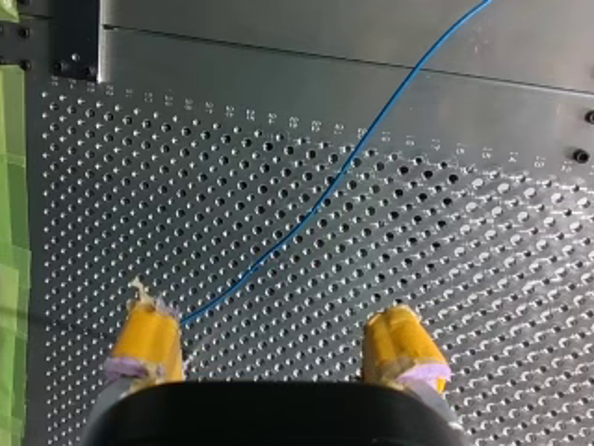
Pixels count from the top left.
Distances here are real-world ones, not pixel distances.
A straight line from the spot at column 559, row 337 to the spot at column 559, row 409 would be 7.1 cm long.
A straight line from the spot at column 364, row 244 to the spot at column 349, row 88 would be 13.6 cm long.
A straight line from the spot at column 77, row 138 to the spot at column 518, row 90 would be 39.8 cm long.
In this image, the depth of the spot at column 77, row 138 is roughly 54.3 cm.
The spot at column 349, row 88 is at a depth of 46.9 cm.
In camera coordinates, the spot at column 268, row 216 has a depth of 51.8 cm.
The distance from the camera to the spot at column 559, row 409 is 50.5 cm.
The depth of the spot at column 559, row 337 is 48.6 cm.
